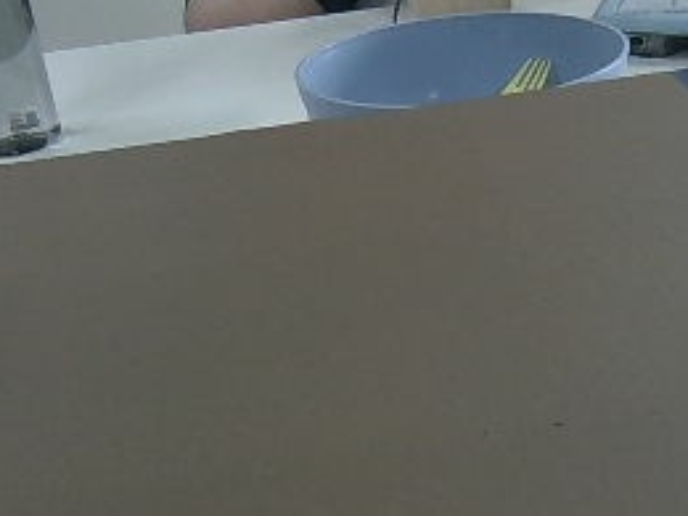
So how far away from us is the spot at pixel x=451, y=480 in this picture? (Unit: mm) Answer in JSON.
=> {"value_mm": 338}
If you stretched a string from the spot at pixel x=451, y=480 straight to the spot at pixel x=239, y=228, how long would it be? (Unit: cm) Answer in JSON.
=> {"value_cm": 21.4}
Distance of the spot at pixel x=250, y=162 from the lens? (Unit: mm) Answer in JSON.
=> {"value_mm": 599}
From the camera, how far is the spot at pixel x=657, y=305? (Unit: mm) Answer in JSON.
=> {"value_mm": 418}
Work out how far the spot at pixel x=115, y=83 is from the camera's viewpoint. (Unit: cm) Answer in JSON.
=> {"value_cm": 114.0}
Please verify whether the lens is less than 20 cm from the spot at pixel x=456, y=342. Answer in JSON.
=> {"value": false}
